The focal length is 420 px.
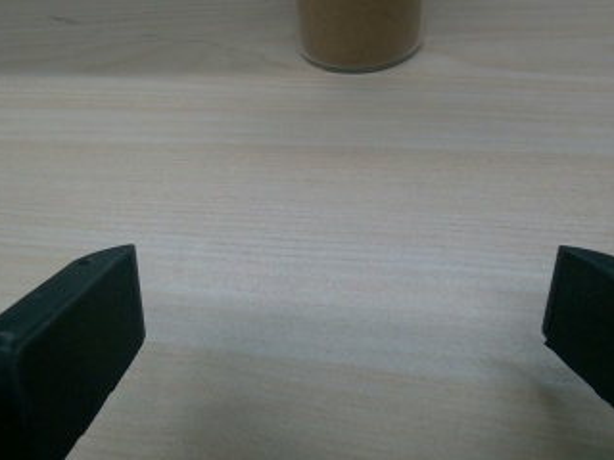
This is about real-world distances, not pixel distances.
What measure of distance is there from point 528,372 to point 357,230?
8.2 cm

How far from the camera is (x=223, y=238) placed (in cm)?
18.6

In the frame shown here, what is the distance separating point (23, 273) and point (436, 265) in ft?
0.589

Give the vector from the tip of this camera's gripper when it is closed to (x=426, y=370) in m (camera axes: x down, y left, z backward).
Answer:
(0.040, -0.032, -0.025)

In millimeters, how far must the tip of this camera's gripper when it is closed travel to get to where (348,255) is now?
61

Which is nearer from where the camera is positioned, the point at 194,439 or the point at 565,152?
the point at 194,439

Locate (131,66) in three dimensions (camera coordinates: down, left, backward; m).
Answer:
(-0.121, 0.130, -0.305)

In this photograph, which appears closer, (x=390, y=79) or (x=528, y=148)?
(x=528, y=148)

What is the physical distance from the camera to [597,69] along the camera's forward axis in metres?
0.238

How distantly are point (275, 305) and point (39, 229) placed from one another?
13.1 cm

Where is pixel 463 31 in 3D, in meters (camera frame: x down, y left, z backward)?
(-0.135, -0.106, -0.283)

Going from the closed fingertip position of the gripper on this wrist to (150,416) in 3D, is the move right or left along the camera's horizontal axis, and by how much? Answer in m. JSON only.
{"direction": "left", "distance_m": 0.059}

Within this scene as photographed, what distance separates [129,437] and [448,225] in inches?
5.63

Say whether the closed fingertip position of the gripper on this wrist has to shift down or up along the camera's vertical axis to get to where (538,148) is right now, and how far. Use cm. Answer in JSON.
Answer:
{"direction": "up", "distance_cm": 4.6}

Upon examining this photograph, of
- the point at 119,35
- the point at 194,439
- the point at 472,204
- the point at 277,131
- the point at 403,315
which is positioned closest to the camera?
the point at 194,439

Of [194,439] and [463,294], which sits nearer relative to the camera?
[194,439]

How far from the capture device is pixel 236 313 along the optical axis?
0.160 m

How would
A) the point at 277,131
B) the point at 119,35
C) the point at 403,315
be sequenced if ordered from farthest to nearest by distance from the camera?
1. the point at 119,35
2. the point at 277,131
3. the point at 403,315

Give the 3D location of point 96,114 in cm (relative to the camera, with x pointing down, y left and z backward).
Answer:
(-7.5, 13.6, -26.8)

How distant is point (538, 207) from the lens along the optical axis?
17.8 centimetres

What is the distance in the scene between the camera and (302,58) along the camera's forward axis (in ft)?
0.929

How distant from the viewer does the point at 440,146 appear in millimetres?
210

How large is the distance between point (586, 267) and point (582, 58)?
8.84 inches

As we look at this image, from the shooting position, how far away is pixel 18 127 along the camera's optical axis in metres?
0.269

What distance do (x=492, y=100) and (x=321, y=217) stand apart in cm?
12.3

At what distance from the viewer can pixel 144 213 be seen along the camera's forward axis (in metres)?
0.202

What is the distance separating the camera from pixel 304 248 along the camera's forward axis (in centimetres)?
17.8
